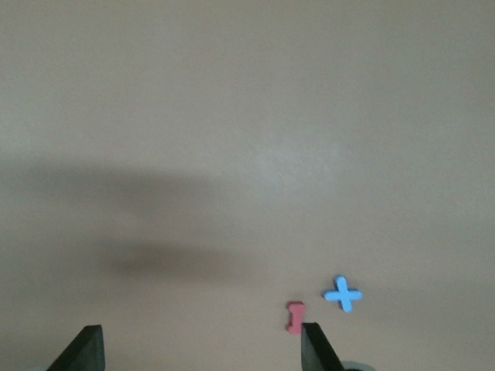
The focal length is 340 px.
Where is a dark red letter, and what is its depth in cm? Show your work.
Pixel: (295, 315)
Edge pixels: (295, 335), (296, 302)
Apparent size = sqrt((296 - 295)**2 + (335 - 302)**2) = 33 px
True size ~ 3.5 cm
Distance = focal length * true size / apparent size = 340 * 3.5 / 33 = 36.1 cm
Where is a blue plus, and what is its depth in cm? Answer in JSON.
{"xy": [342, 294], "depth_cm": 34.2}
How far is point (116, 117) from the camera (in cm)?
32.0
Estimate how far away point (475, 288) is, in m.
0.355
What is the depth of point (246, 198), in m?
0.334
